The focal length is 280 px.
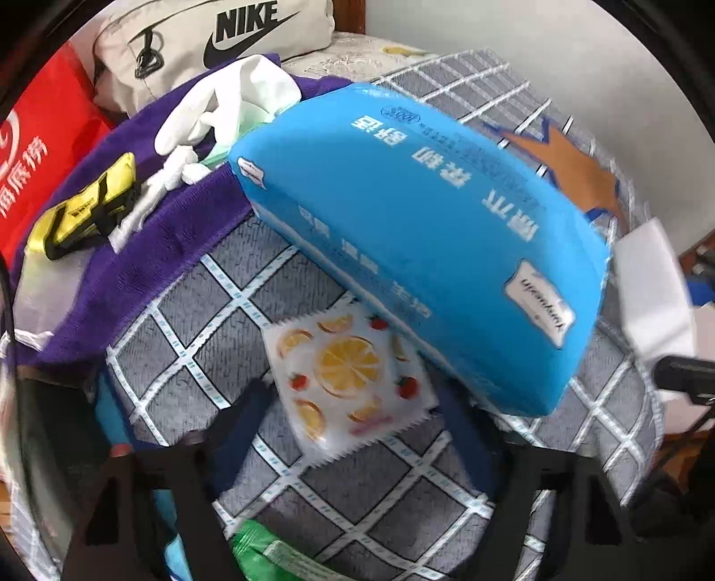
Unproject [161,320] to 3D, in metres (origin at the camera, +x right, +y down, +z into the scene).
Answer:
(-0.106, 0.005, 0.125)

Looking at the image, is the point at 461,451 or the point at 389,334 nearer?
the point at 461,451

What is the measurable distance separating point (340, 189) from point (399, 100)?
0.066 m

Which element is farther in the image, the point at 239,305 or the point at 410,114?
the point at 239,305

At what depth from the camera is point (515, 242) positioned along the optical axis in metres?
0.073

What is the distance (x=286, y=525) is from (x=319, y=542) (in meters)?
0.017

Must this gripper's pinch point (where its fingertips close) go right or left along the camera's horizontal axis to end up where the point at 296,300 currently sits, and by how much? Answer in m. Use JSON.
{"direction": "left", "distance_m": 0.027}

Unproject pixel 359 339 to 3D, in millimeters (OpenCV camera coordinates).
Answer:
(3, 13, 123)

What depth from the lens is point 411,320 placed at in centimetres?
9.2

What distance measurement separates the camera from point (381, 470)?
10.4 cm

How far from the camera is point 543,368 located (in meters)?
0.064

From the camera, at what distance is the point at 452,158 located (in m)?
0.083

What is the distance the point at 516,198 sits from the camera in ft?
0.256

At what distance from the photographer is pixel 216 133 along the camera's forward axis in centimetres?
12.9

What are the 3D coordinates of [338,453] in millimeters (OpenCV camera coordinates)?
(-6, 62, 107)

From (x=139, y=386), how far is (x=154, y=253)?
0.238 ft

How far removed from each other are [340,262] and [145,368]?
0.120 metres

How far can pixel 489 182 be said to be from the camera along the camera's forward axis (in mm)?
80

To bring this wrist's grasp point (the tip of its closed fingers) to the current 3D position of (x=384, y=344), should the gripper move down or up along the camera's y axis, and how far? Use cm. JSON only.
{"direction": "up", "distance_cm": 1.9}

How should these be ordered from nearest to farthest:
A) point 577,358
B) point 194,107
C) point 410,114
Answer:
point 577,358 → point 410,114 → point 194,107

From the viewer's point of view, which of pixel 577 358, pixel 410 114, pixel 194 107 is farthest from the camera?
pixel 194 107

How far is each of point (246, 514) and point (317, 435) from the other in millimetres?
56

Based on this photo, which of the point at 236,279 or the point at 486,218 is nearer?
the point at 486,218

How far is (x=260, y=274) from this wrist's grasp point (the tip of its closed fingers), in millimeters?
71

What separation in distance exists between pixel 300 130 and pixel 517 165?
89 mm

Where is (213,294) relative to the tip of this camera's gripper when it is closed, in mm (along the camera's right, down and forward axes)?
(-73, -43, 1)

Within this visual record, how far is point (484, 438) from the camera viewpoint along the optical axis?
0.070 m
